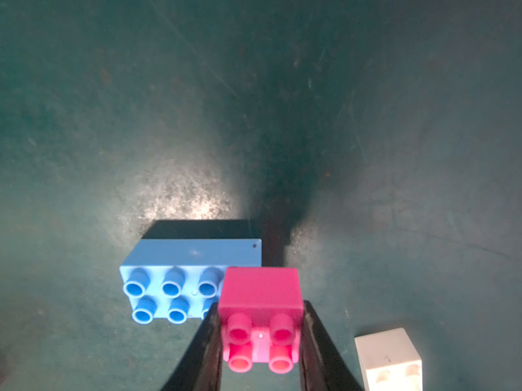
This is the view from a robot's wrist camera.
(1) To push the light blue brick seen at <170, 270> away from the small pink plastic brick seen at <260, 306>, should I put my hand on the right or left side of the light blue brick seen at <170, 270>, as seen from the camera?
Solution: right
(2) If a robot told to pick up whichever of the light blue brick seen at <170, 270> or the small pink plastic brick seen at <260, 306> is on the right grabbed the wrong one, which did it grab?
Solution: the light blue brick
